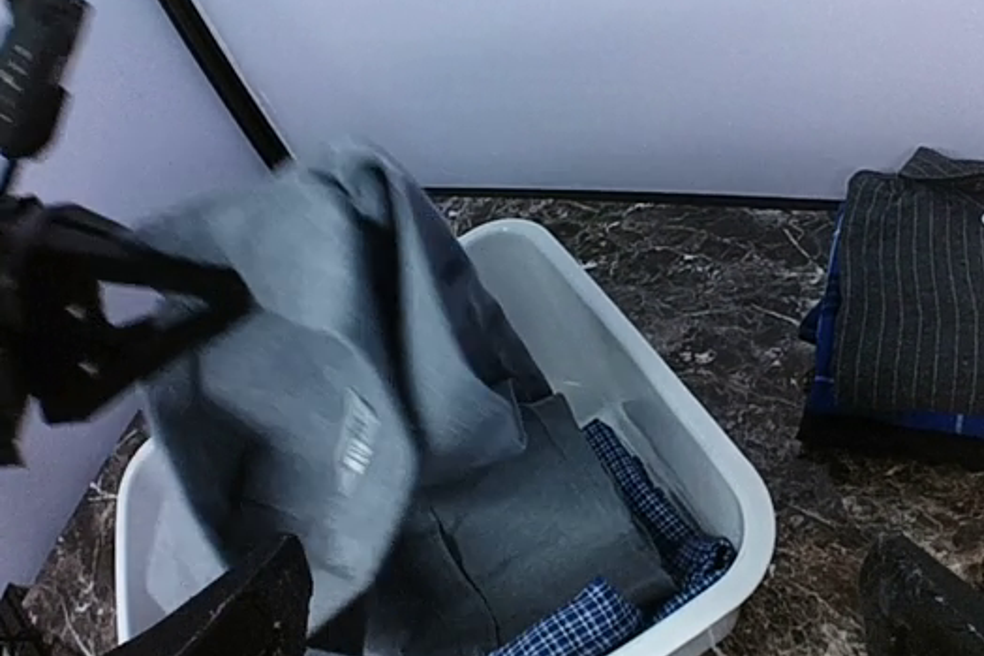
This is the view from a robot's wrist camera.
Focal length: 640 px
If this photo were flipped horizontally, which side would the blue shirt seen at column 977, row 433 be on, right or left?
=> left
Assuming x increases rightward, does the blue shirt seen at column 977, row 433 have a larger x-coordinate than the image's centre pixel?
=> yes
